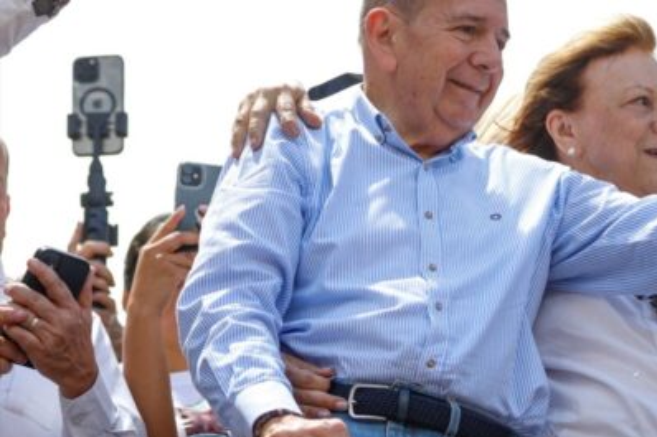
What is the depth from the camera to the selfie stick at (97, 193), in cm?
1444.5
